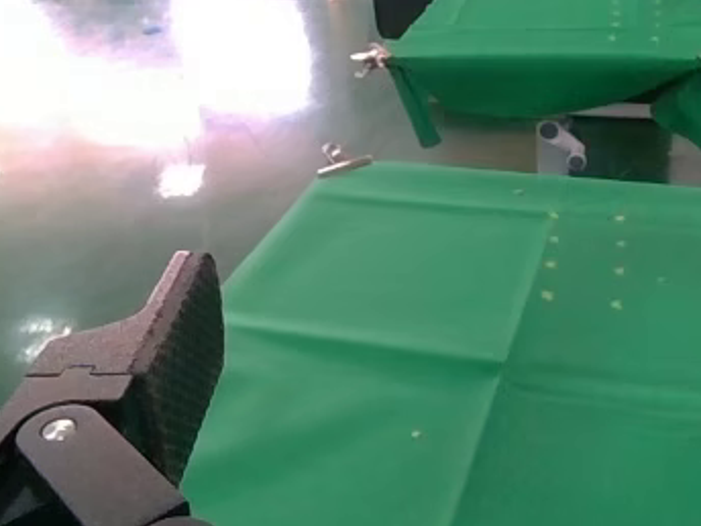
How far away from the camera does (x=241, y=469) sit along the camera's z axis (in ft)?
2.434

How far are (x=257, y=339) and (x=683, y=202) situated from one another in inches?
21.42

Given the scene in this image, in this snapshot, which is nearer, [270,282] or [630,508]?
[630,508]

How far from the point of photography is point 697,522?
0.673 meters

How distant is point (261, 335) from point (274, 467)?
0.565 ft

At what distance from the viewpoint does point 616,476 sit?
717 millimetres

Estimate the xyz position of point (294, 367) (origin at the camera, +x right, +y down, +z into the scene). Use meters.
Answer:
(-0.050, 0.097, 0.843)

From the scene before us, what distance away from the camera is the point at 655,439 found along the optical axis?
74.8 cm

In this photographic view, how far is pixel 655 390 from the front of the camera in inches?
31.27

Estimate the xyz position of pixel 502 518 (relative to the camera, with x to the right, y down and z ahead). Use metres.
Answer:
(0.119, 0.198, 0.687)

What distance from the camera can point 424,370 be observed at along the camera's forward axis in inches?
32.76

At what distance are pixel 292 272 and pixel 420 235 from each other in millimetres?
155

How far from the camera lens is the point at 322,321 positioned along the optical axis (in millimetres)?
897

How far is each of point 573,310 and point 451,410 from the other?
0.632 feet

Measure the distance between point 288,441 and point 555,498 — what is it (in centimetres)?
22.7

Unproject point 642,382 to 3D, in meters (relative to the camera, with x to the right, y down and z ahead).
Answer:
(0.272, 0.111, 0.805)

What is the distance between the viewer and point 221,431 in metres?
0.778

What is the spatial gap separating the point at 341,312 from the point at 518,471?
262mm

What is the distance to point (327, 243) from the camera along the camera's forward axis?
100.3cm

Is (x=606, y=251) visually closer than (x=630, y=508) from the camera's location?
No
